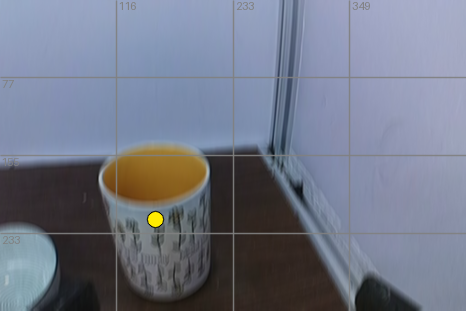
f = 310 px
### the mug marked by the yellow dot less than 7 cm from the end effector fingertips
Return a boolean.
False

